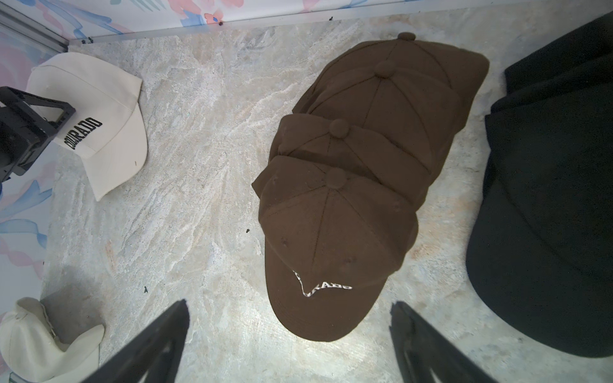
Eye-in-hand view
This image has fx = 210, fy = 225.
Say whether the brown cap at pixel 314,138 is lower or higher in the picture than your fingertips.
Higher
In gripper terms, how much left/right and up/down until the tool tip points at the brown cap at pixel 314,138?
Right by 1.6 cm; up by 4.4 cm
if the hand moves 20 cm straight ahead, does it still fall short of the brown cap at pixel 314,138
No
